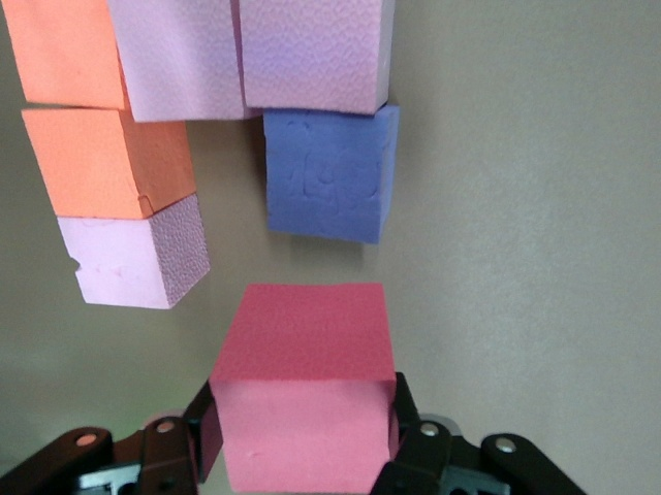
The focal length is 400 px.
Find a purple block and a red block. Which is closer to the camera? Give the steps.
Purple block: pixel (331, 173), depth ≈ 18.9 cm
Red block: pixel (305, 396), depth ≈ 12.7 cm
Comparison: 12.7 < 18.9
Answer: red block
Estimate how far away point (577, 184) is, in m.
0.219
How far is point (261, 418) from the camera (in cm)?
13.2
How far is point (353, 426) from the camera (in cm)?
13.2
